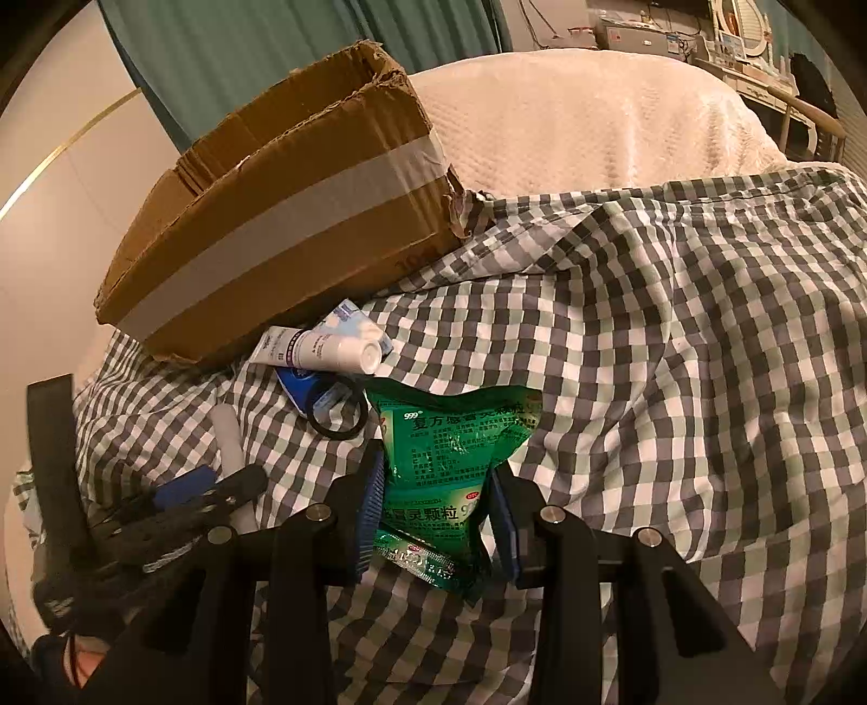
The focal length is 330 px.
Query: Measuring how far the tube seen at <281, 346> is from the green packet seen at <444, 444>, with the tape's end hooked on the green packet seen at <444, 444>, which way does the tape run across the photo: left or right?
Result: Left
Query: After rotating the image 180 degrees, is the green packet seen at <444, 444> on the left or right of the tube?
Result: Left
